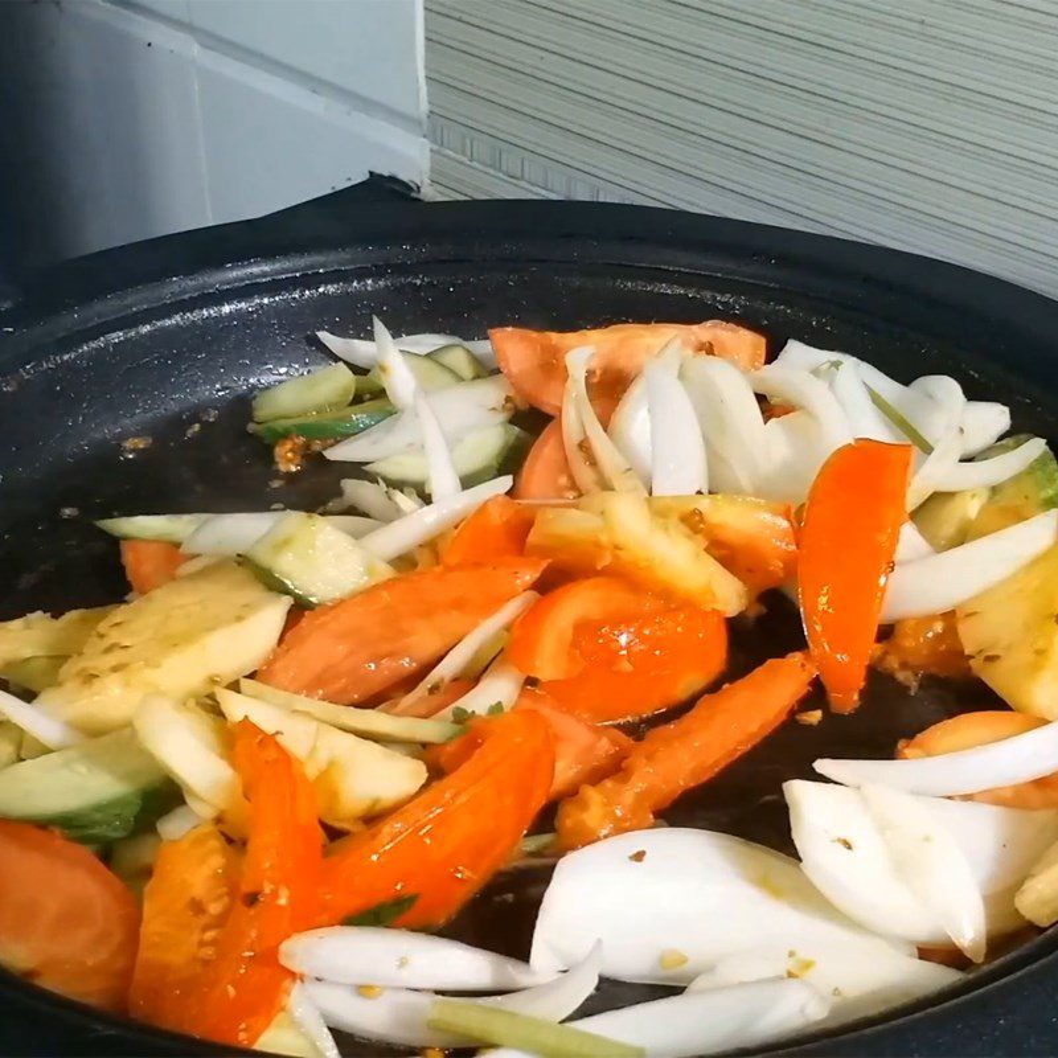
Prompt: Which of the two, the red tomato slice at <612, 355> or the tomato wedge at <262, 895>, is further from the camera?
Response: red tomato slice

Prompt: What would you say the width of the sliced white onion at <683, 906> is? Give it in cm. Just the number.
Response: 2.5

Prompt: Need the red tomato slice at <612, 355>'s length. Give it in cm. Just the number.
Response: 6.0

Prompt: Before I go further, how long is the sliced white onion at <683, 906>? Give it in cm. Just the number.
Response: 6.0

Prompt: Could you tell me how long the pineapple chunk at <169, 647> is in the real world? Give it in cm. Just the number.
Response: 4.9

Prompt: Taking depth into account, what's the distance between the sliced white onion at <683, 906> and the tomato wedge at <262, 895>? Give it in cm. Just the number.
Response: 6.9

